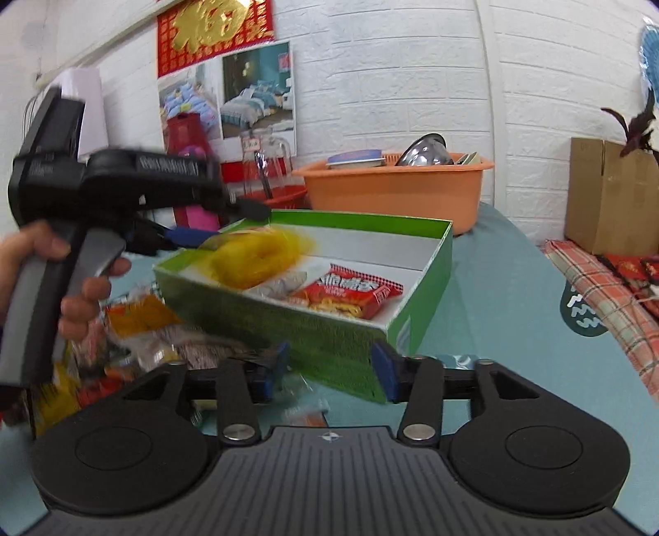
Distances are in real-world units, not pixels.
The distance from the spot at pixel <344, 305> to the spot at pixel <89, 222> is 20.3 cm.
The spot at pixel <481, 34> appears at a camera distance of 45.4 cm.
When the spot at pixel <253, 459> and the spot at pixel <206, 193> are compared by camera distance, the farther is the spot at pixel <206, 193>.
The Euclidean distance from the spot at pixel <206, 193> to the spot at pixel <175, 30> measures 77.7 cm.
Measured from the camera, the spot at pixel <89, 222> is 13.5 cm away.
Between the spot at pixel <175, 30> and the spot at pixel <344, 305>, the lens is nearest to the spot at pixel <344, 305>.
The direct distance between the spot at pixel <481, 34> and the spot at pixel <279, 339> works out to 69.7 cm.
